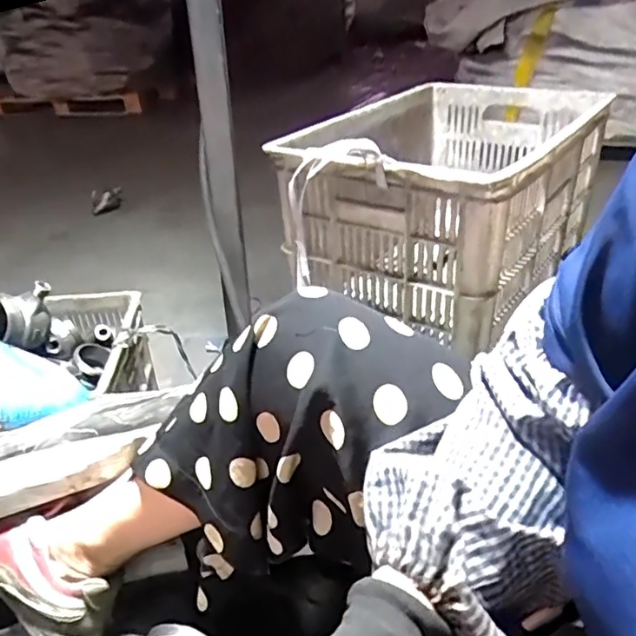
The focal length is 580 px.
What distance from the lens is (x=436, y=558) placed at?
281 millimetres

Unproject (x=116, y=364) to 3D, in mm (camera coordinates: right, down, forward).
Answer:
(-316, 73, 907)

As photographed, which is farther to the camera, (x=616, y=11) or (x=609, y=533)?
(x=616, y=11)

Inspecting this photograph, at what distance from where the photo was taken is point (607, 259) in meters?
0.271

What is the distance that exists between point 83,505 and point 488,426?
0.425 m

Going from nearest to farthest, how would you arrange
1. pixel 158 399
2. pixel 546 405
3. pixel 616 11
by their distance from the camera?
pixel 546 405 < pixel 158 399 < pixel 616 11

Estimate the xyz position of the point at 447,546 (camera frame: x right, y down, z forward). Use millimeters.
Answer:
(63, 111, 280)

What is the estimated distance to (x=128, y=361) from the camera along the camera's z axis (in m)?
0.955

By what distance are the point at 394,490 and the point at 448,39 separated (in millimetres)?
2680

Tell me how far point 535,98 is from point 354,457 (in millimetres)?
789

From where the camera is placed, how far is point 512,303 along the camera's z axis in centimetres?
75.1

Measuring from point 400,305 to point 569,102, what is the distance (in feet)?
1.573

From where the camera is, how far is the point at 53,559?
56.0 centimetres

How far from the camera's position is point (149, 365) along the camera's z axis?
1.137m

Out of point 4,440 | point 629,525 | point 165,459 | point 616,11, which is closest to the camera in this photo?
point 629,525

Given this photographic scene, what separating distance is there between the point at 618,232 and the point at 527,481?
139 millimetres

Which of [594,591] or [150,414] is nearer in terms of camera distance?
[594,591]

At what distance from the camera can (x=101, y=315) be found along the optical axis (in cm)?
111.6

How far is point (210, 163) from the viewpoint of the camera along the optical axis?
1.006 m

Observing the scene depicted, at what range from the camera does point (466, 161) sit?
1064 millimetres

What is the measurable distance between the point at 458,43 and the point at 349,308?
254.2 cm

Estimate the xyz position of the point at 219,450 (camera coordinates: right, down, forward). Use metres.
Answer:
(-0.079, 0.106, 0.460)

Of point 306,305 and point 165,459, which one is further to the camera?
point 165,459
